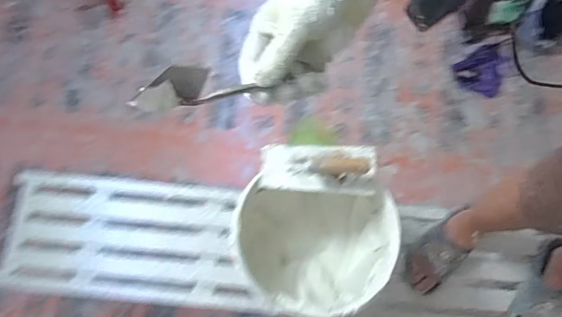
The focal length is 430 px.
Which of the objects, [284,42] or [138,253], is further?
[138,253]

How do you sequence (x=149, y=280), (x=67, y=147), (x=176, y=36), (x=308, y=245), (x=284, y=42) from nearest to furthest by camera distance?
(x=284, y=42) → (x=308, y=245) → (x=149, y=280) → (x=67, y=147) → (x=176, y=36)

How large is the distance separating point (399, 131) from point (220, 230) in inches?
58.18

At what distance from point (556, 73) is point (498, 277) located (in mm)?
1887

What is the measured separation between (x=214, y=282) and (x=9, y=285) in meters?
0.523

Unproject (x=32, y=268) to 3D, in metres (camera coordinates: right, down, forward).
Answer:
(-0.644, 0.285, 1.122)

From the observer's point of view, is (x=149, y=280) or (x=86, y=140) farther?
(x=86, y=140)

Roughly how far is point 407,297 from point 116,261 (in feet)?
2.500

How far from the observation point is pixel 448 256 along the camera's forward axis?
1065 mm

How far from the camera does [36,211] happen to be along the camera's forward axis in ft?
3.809

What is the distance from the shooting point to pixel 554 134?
2.352m

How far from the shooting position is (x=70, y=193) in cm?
117.6

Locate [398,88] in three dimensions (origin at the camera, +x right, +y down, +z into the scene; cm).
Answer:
(65.6, -38.7, 241.5)

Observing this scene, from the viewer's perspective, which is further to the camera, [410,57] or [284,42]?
[410,57]

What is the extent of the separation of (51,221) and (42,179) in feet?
0.391

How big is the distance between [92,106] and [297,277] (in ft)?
5.856

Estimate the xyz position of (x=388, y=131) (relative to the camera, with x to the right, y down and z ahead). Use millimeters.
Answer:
(583, -146, 2340)

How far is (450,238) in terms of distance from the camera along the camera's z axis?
1.101 meters

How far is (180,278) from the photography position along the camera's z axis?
1.113 meters

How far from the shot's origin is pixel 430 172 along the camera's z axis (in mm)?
2270

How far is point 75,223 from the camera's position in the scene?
116.0 cm

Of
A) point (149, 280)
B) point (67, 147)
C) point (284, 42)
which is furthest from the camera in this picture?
point (67, 147)

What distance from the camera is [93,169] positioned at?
2280 mm
